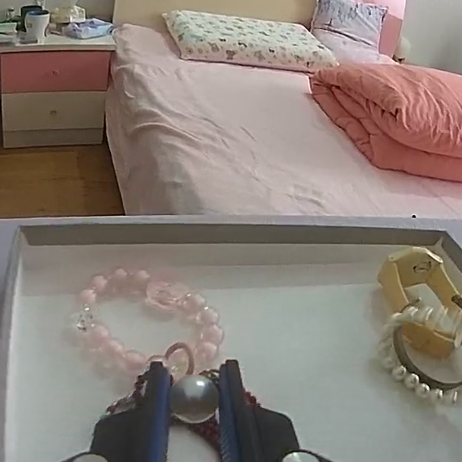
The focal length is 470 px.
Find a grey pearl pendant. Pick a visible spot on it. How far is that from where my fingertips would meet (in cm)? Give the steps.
Where the fingertips would meet: pixel (193, 384), depth ≈ 13.1 cm
Grey pearl pendant: pixel (194, 396), depth ≈ 12.6 cm
Forward = object depth − fingertip depth = 12.6 − 13.1 = -0.5 cm
Right of the fingertips ≈ 0.0 cm
Down from the fingertips ≈ 0.2 cm
Distance = √(forward² + right² + down²) = √((-0.5)² + 0.0² + 0.2²) = 0.5 cm
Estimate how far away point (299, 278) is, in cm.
31.6
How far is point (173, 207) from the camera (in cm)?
98.2
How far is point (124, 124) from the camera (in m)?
1.440
